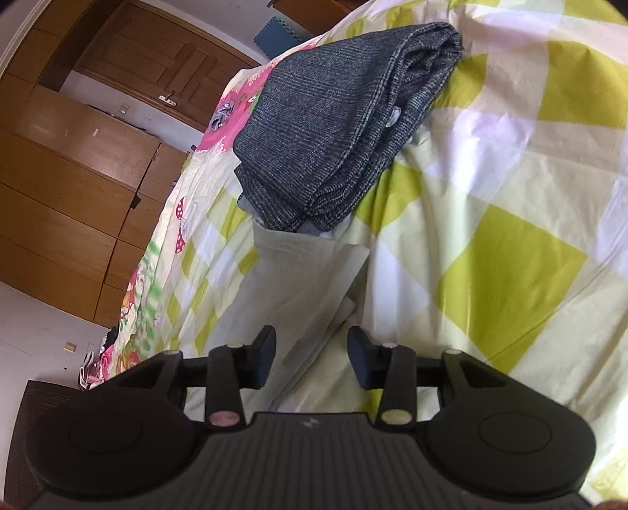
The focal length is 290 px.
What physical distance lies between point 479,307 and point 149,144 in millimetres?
2347

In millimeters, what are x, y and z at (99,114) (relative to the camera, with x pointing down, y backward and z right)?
(-1105, -1552, -1579)

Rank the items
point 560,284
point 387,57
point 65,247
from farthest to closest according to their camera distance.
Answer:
point 65,247, point 387,57, point 560,284

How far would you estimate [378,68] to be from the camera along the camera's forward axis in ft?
0.592

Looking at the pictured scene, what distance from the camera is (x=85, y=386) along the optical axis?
1306mm

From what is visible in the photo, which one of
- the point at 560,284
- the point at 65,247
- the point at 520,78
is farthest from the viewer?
the point at 65,247

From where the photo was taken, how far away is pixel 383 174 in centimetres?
20.7

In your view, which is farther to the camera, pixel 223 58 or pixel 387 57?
pixel 223 58

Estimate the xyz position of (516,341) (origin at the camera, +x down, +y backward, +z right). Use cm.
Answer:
(3.0, -8.9, 7.8)

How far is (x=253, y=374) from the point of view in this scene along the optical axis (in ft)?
0.300

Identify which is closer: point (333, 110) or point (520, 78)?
point (520, 78)

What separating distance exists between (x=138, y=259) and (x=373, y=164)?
7.828ft

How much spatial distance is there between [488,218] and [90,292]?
2.688m

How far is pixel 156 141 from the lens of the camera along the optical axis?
73.57 inches

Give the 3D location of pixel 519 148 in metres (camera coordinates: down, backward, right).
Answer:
(-0.059, -0.115, 0.107)

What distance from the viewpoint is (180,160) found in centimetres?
201.5

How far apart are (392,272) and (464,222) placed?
0.049 metres

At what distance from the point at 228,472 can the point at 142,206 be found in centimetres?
237.7

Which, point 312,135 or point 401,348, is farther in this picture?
point 312,135

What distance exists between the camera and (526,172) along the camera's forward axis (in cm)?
10.8

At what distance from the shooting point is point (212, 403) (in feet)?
0.198

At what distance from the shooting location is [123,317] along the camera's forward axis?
41.86 inches

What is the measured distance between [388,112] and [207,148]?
0.863 metres
